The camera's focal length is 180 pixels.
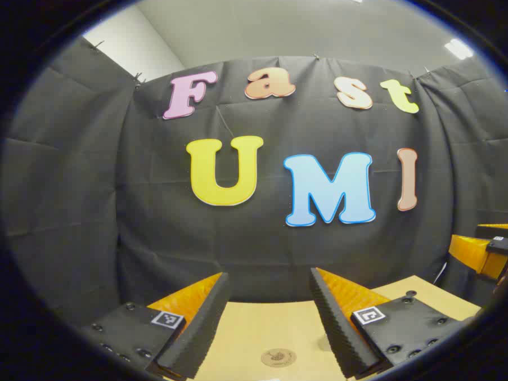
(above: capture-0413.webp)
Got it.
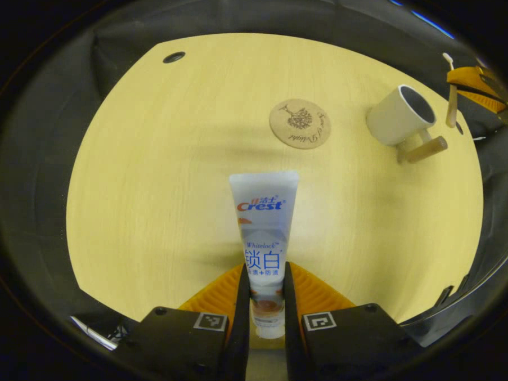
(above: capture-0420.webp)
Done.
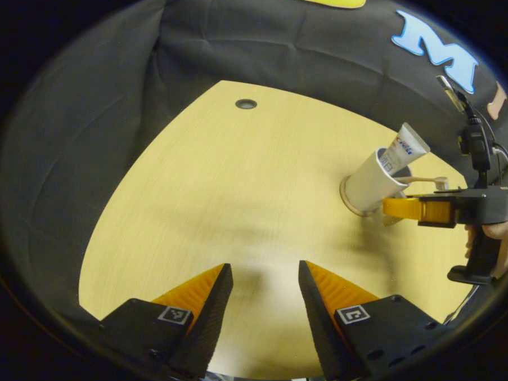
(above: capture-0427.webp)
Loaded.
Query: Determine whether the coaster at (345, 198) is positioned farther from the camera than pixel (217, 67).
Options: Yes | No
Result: No
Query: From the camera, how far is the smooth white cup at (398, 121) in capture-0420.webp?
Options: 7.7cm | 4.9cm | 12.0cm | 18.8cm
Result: 18.8cm
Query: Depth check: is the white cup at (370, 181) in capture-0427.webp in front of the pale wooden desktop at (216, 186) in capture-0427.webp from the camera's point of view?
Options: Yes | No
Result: Yes
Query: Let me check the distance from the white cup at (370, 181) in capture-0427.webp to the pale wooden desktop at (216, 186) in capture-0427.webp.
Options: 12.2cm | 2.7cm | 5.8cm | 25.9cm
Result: 25.9cm
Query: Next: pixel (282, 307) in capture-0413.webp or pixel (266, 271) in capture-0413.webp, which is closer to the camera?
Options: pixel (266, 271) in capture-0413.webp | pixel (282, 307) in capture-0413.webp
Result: pixel (282, 307) in capture-0413.webp
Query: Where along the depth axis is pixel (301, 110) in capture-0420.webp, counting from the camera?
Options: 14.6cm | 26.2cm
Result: 26.2cm
